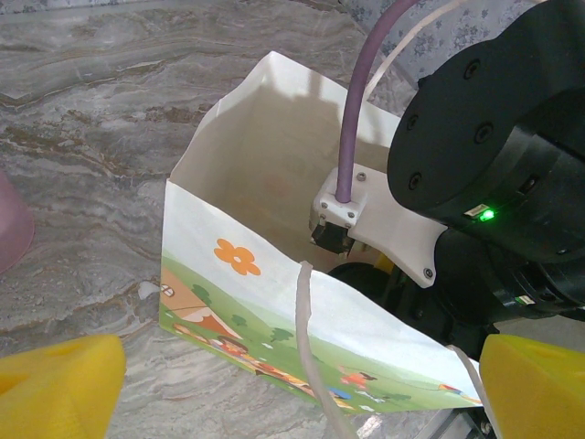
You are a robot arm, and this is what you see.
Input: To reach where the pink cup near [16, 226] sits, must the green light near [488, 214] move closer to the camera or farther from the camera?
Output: farther
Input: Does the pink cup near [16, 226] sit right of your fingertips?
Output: no
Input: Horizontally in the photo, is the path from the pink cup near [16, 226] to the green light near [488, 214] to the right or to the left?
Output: right
